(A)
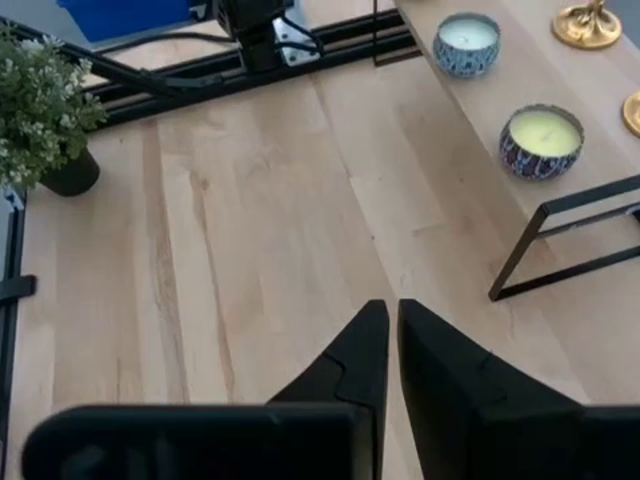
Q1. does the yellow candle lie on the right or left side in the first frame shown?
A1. Right

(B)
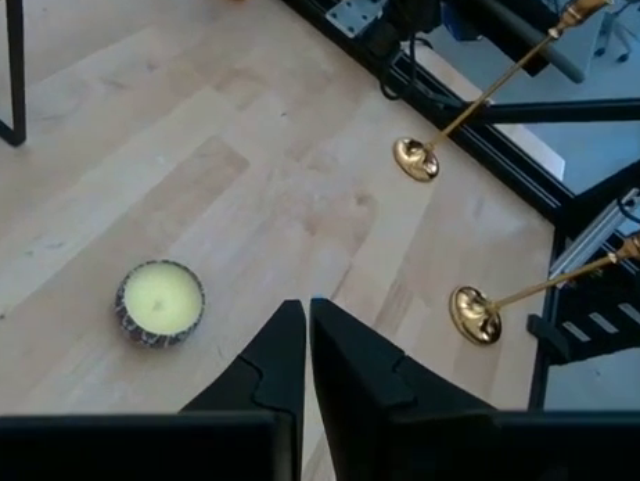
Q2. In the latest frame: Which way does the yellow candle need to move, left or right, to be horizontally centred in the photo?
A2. Right

